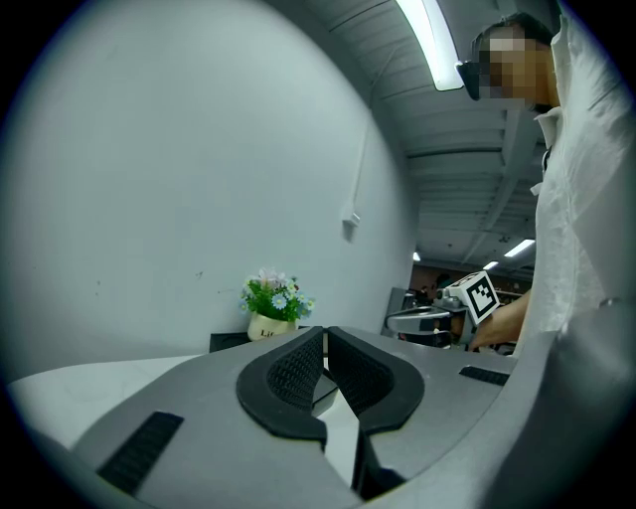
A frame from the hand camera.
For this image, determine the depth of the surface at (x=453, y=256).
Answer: Roughly 4154 millimetres
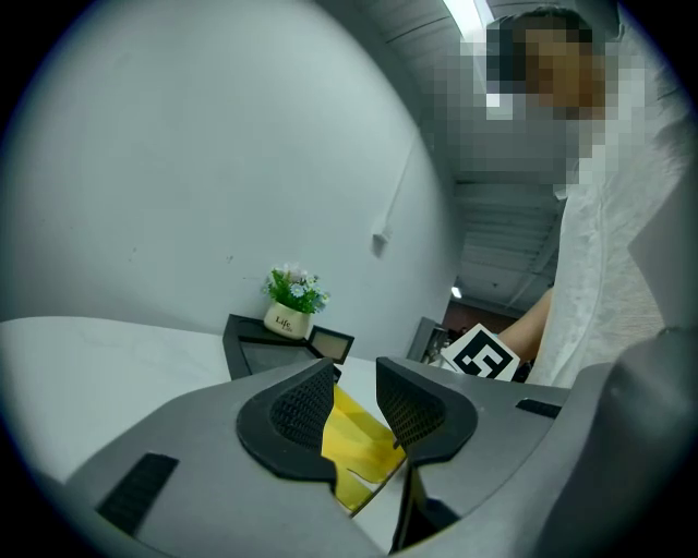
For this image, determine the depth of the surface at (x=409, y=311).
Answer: Roughly 1235 millimetres
